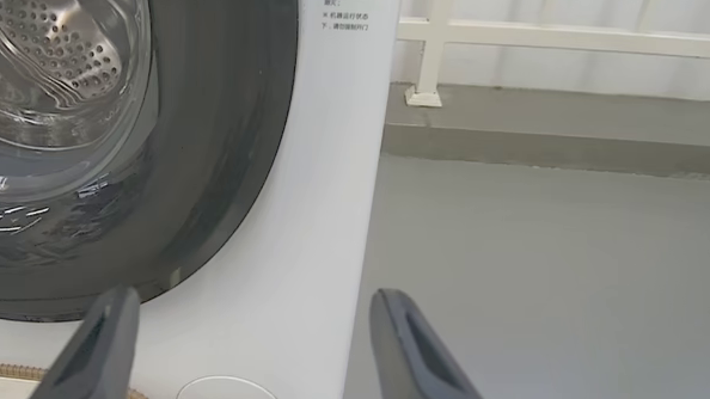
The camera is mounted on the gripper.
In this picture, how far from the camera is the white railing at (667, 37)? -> The z-distance from the camera to the white railing at (667, 37) is 1.22 meters.
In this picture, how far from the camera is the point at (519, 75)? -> The z-distance from the camera to the point at (519, 75) is 1.37 meters.
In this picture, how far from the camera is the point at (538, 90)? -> The z-distance from the camera to the point at (538, 90) is 1.39 meters.
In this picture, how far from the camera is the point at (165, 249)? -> The z-distance from the camera to the point at (165, 249) is 0.40 meters.
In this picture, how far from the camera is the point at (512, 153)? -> The z-distance from the camera to the point at (512, 153) is 1.25 meters.
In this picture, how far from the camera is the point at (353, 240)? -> The z-distance from the camera to the point at (353, 240) is 0.45 meters.
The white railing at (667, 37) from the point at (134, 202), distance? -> A string stretched from the white railing at (667, 37) to the point at (134, 202) would measure 1.13 meters.
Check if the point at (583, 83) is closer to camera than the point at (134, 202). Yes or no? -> No
